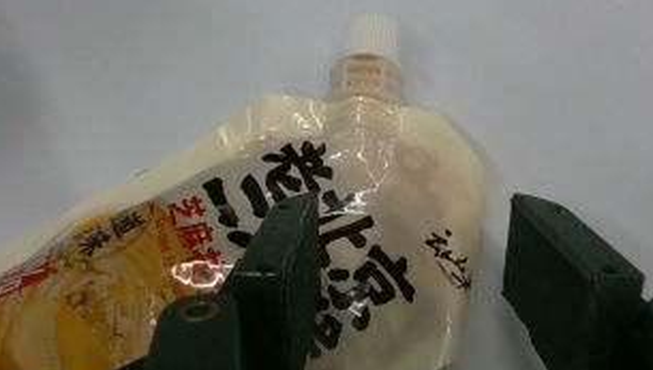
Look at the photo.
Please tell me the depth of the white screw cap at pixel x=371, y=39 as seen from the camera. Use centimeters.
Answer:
Maybe 13.4 cm.
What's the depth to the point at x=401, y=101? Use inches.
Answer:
Around 5.2 in.
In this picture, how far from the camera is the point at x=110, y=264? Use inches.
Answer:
I'd say 4.5 in.
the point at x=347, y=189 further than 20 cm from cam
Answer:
No.
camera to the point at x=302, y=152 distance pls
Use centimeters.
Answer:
I'd estimate 13.1 cm.
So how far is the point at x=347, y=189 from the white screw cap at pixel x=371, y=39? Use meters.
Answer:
0.045 m or so.
